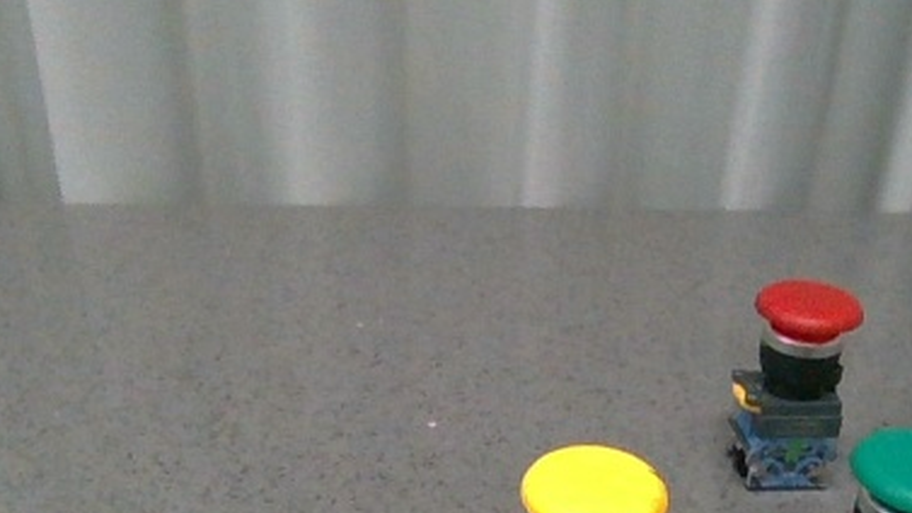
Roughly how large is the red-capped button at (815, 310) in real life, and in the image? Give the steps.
Real size ≈ 3.8 cm
Edge pixels: (758, 310), (862, 310)
Size in the image = 862 − 758 = 104 px
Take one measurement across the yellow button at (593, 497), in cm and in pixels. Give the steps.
Real size ≈ 3.7 cm
Edge pixels: (523, 497), (666, 497)
Size in the image = 666 − 523 = 143 px
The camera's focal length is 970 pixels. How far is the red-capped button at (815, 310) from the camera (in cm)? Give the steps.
Depth = focal length × real size ÷ size in the image = 970 × 3.8 ÷ 104 = 35.4 cm
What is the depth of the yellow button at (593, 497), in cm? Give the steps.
Depth = focal length × real size ÷ size in the image = 970 × 3.7 ÷ 143 = 25.1 cm
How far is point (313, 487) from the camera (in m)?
0.383
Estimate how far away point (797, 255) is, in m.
0.614
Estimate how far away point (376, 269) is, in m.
0.585
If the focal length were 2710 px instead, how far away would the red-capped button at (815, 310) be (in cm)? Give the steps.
Depth = focal length × real size ÷ size in the image = 2710 × 3.8 ÷ 104 = 99.0 cm
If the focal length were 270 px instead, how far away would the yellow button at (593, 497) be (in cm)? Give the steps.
Depth = focal length × real size ÷ size in the image = 270 × 3.7 ÷ 143 = 7.0 cm
